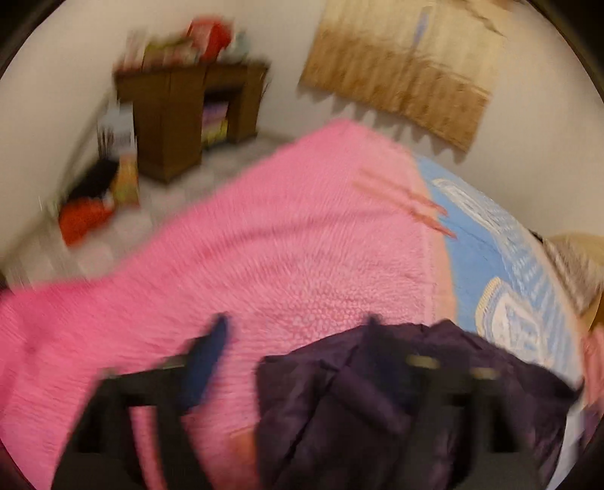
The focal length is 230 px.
Between pixel column 295, row 78 and pixel column 316, row 216, the one closer to the camera is pixel column 316, row 216.
The segment joining pixel column 352, row 240 and pixel column 295, row 78 has a length of 1894 mm.
Pixel column 340, row 340 has a depth from the camera of 153 mm.
Pixel column 340, row 340 and pixel column 117, row 299 sit about 177 mm from each other.
The range from the camera to pixel column 390, row 164 is 565 mm.
The distance from the camera to pixel column 117, row 299 comes out to 144 mm.
The distance between the lens and pixel column 352, row 240 is 267 mm.
Seen from the camera, pixel column 441, row 117 lies at a depth of 1253 mm.
